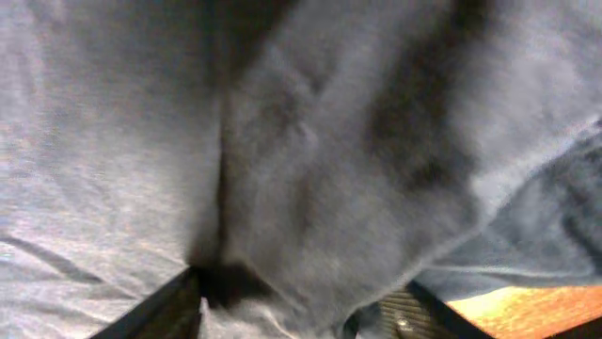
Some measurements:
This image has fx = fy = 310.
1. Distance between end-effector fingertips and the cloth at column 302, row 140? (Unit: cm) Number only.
5.1
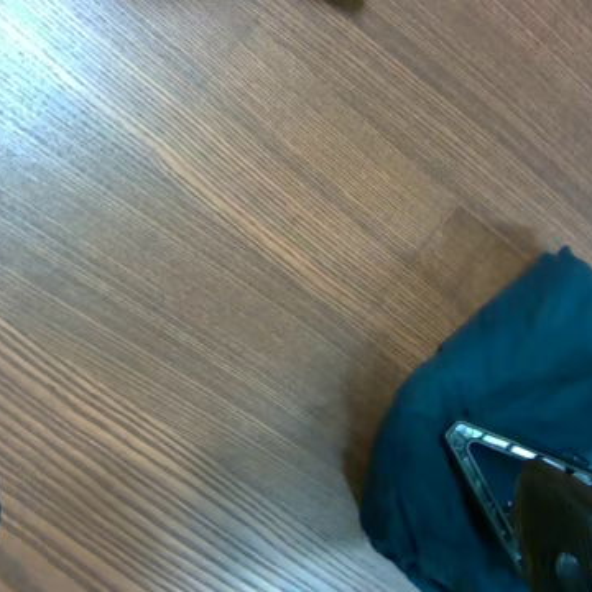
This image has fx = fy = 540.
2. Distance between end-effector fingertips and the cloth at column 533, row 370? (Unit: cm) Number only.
26.6
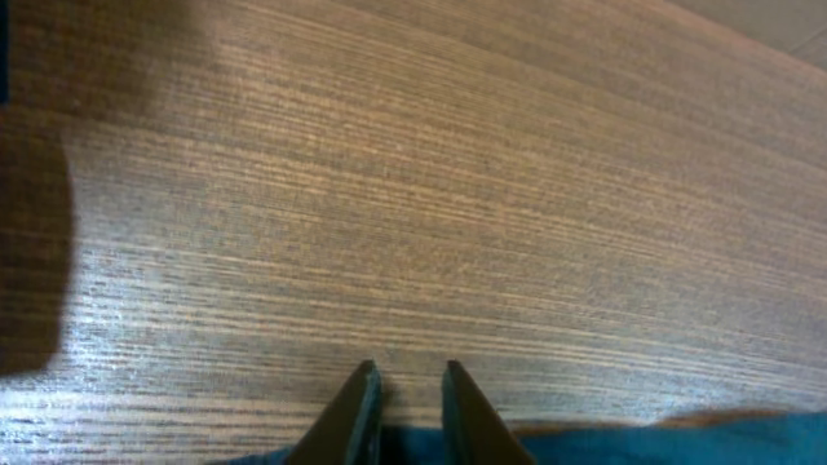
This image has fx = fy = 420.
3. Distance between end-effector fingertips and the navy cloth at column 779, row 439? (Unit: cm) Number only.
13.9
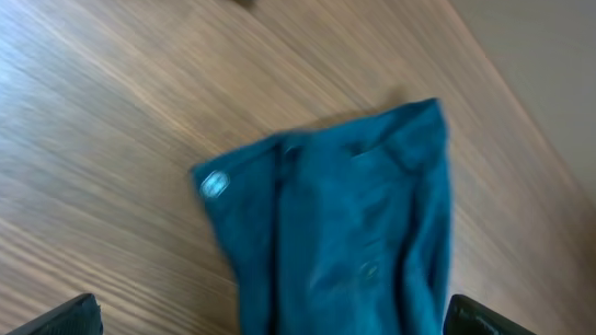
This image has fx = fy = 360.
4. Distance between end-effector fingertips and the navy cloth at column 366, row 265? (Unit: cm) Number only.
29.7
